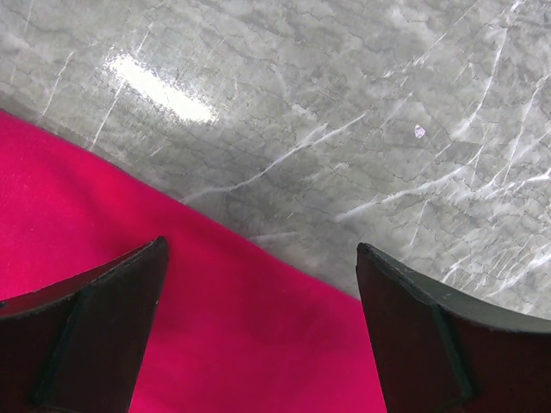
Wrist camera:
Seen from the camera, the point at (262, 342) lies at a depth of 18.2 centimetres.
The z-distance from the camera to the point at (49, 192) is 14.5 centimetres.
The direct distance between the point at (40, 246) and the point at (355, 122) works out to 16.0 centimetres.
In the depth comparison of the point at (355, 122) and the point at (40, 246), the closer one is the point at (40, 246).
The distance from the point at (262, 342) to the point at (149, 223) is 8.8 centimetres.
The point at (149, 223) lies at roughly 15.8 centimetres from the camera.
The picture puts the point at (35, 221) at a depth of 14.6 centimetres.
The distance of the point at (101, 215) from the point at (49, 192) is about 2.3 centimetres.
